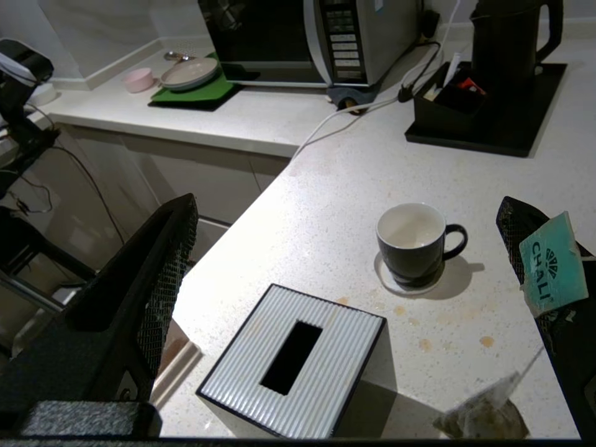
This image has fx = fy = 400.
Query: I want to know how far pixel (103, 45) is from the camera. Use mm. Tell me briefly.
Result: Roughly 1634 mm from the viewpoint.
Query: Out of pixel (370, 56) and pixel (164, 145), which is closer in? Tell me briefly.
Result: Pixel (370, 56) sits closer.
Query: Distance from camera: which is greater, pixel (274, 37) or pixel (555, 34)? Tell me briefly.
Result: It would be pixel (274, 37).
Query: please estimate depth for pixel (256, 114)
Use mm. Tell me briefly.
Result: 1099 mm, roughly.
Query: What depth would a depth sensor at the camera report for pixel (251, 190) in mm? Tell me briefly.
Result: About 1196 mm.
Query: Give the 3D distance separating pixel (256, 114) and pixel (164, 145). Use mm. Tell me briefly.
Result: Roughly 369 mm in a straight line.
Query: Compute the norm of the vector from pixel (370, 56) to pixel (274, 37). Use mm. Tell me briefly.
Result: It's about 265 mm.
